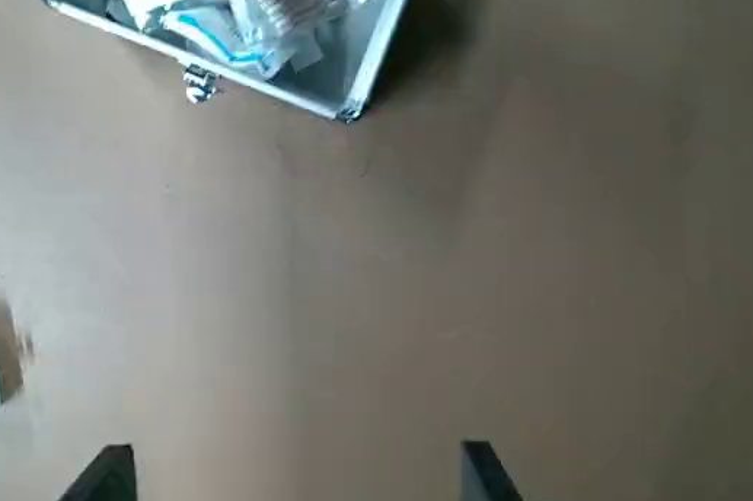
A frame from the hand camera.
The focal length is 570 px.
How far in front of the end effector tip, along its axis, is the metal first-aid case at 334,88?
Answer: Around 0.39 m to go.
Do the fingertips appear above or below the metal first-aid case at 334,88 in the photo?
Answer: The fingertips appear below the metal first-aid case at 334,88 in the photo.
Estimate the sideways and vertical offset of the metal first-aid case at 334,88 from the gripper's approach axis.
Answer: The gripper should go 0.01 m to the right and 0.16 m up.
